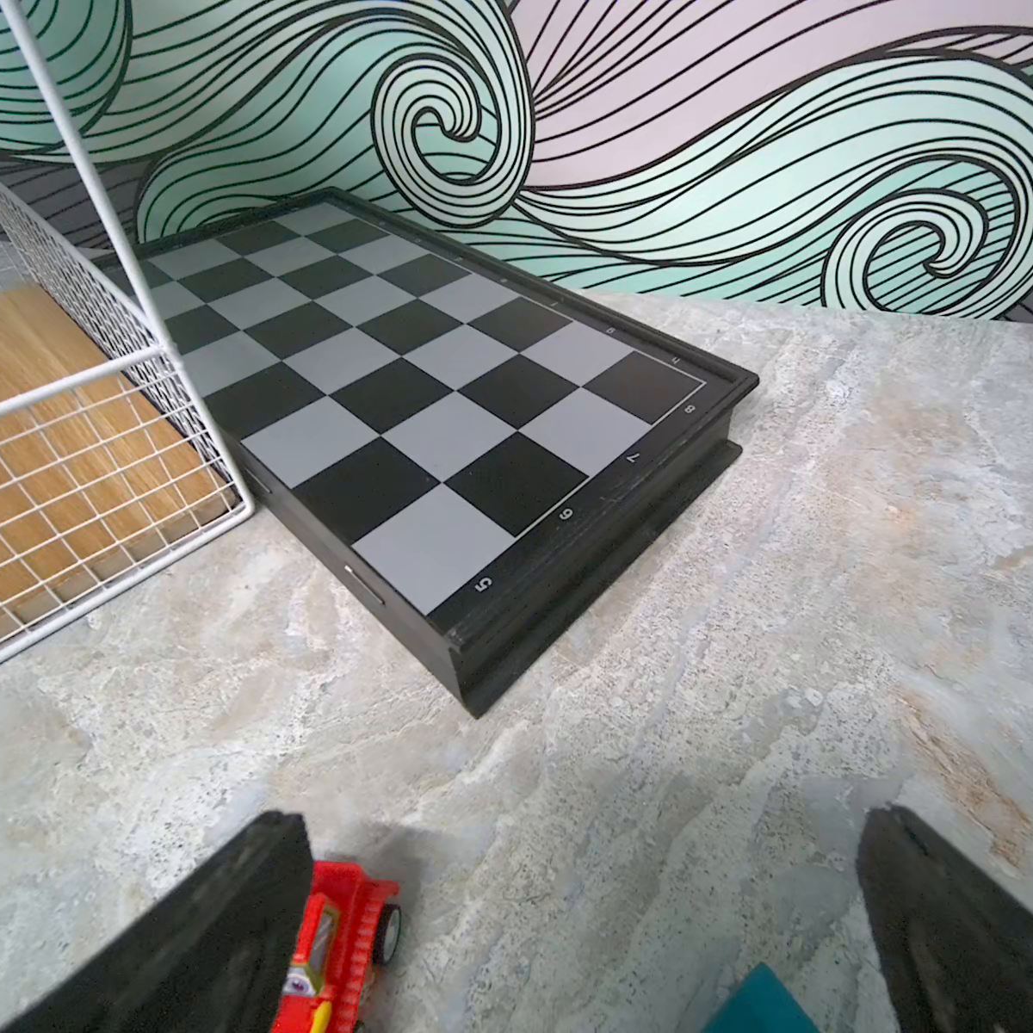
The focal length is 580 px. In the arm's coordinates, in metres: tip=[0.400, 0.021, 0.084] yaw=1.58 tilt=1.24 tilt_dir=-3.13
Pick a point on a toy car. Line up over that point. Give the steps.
Toy car: at (354, 919)
Going straight down, the gripper lands at: (568, 958)
Gap right in the picture ~ -0.055 m
Gap up in the picture ~ 0.004 m
Picture right, in the arm's axes = (cos(yaw), sin(yaw)) = (cos(1.58), sin(1.58)) = (-0.009, 1.000)
Picture up, in the arm's axes = (-sin(yaw), cos(yaw)) = (-1.000, -0.009)
Move = gap right * picture right + gap up * picture up = -0.055 * (-0.009, 1.000) + 0.004 * (-1.000, -0.009) = (-0.004, -0.055) m
New position = tip + move = (0.400, 0.021) + (-0.004, -0.055) = (0.396, -0.034) m
Length of the move = sqrt((-0.004)**2 + (-0.055)**2) = 0.055 m
Lined up already (within 0.02 m)? 0.055 >= 0.02, so no
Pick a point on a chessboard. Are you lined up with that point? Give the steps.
Chessboard: at (463, 424)
Going straight down, the gripper lands at: (568, 958)
Gap right in the picture ~ -0.048 m
Gap up in the picture ~ 0.174 m
Picture right, in the arm's axes = (cos(yaw), sin(yaw)) = (cos(1.58), sin(1.58)) = (-0.009, 1.000)
Picture up, in the arm's axes = (-sin(yaw), cos(yaw)) = (-1.000, -0.009)
Move = gap right * picture right + gap up * picture up = -0.048 * (-0.009, 1.000) + 0.174 * (-1.000, -0.009) = (-0.174, -0.050) m
New position = tip + move = (0.400, 0.021) + (-0.174, -0.050) = (0.226, -0.029) m
Length of the move = sqrt((-0.174)**2 + (-0.050)**2) = 0.181 m
Lined up (within 0.02 m)? 0.181 >= 0.02, so no
